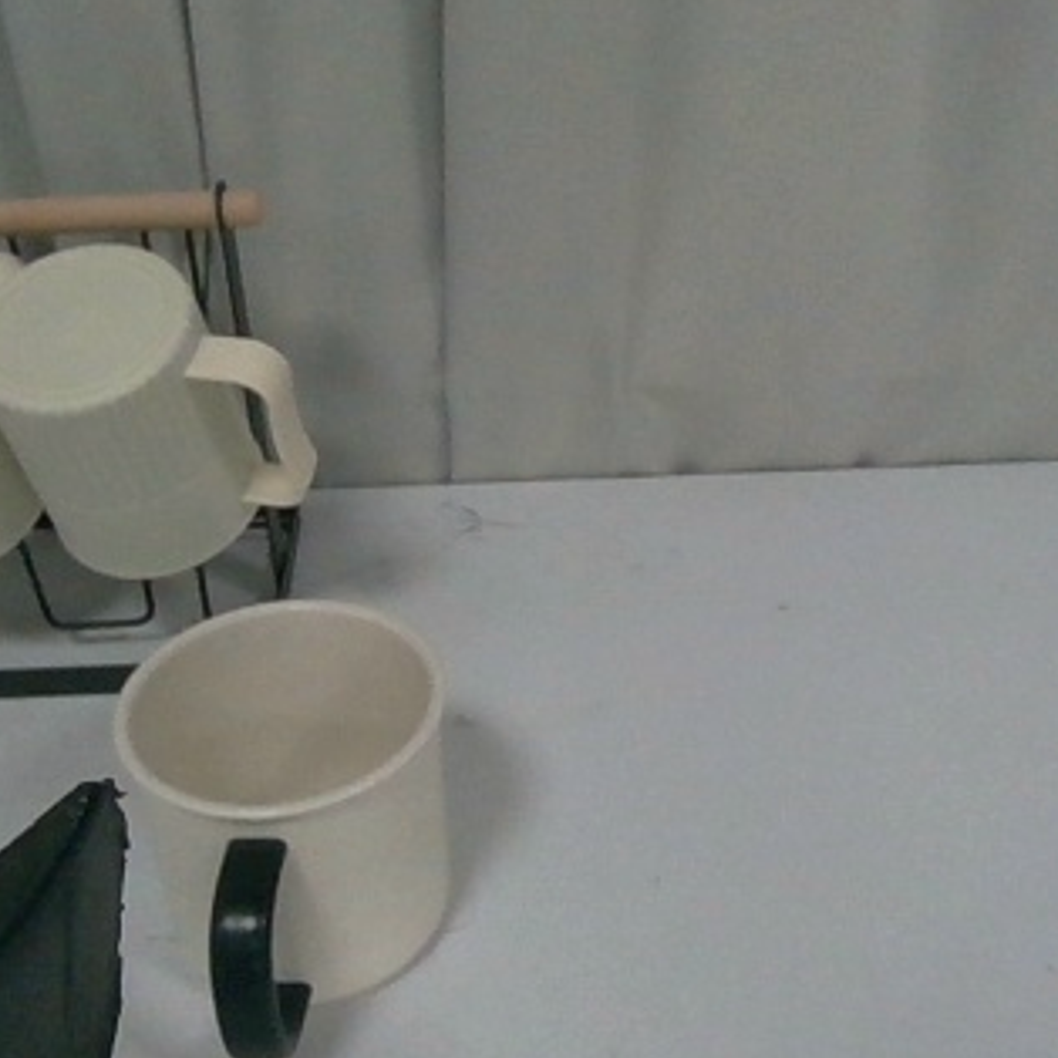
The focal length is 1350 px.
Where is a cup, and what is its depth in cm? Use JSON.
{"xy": [281, 726], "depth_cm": 44.7}
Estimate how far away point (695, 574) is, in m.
0.586
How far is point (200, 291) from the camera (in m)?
0.521
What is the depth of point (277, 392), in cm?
44.3
